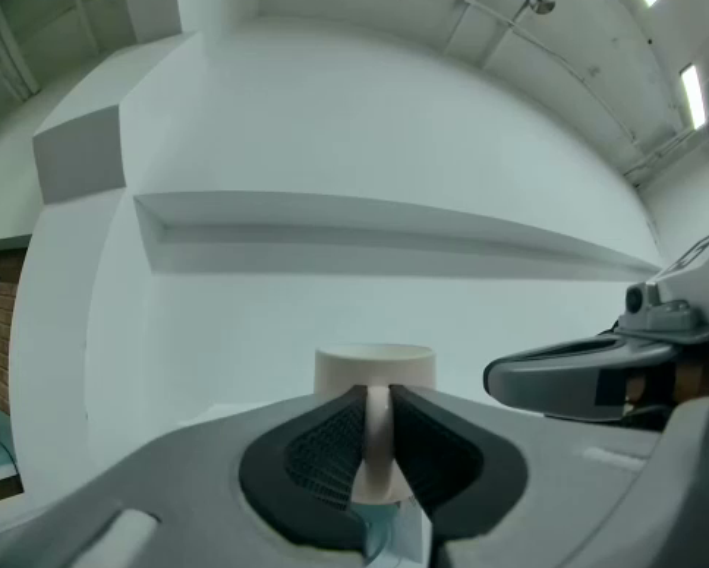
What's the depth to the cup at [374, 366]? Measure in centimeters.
11.7 centimeters
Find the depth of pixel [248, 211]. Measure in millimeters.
555 millimeters
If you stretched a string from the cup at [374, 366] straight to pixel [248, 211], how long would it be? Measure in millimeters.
580 millimeters
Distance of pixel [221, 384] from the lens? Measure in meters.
0.495 meters
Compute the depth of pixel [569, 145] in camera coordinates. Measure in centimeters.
114.1 centimeters
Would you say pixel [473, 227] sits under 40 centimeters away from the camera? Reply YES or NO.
NO
